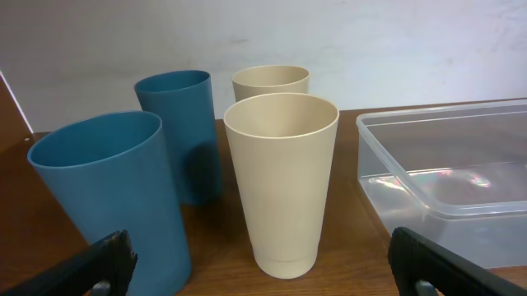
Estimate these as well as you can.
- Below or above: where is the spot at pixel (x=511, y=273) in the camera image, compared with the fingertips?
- below
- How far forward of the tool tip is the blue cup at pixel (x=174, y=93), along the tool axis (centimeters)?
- 20.8 centimetres
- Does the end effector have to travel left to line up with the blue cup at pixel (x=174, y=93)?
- yep
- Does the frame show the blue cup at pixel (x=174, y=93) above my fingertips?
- yep
